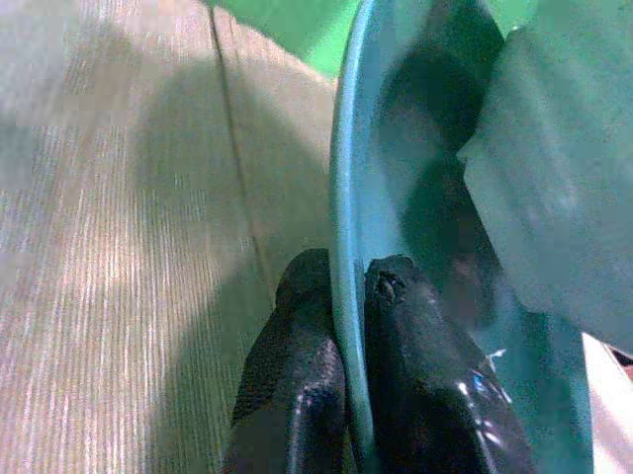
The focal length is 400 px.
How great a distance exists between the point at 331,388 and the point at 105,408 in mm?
55

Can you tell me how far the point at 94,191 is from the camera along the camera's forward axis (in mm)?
119

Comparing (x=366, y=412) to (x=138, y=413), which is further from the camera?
(x=138, y=413)

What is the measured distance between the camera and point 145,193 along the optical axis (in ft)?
0.426

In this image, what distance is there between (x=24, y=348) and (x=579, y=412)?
199mm

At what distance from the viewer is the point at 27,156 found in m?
0.112

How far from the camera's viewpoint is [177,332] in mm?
105

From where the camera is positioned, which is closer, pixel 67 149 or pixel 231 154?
pixel 67 149

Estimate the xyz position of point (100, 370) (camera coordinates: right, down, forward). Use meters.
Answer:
(-0.048, 0.030, 0.089)

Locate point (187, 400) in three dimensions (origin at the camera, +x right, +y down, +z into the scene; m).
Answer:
(-0.031, 0.038, 0.094)

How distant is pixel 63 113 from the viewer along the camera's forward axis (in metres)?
0.130

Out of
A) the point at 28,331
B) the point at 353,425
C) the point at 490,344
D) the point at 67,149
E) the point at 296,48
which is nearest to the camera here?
the point at 353,425

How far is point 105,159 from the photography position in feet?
0.423

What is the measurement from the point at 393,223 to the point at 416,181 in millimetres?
23

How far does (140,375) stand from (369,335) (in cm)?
5.7

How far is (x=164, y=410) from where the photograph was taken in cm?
9.0

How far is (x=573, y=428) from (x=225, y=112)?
20.4cm

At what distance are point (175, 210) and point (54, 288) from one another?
0.046 meters

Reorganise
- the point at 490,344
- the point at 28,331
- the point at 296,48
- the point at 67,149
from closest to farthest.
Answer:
1. the point at 28,331
2. the point at 67,149
3. the point at 490,344
4. the point at 296,48

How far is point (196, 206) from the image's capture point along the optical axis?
0.457 feet

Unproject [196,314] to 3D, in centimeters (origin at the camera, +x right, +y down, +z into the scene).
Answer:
(-3.4, 2.2, 11.1)

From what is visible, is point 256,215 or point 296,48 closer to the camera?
point 256,215

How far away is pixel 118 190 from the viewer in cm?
12.4
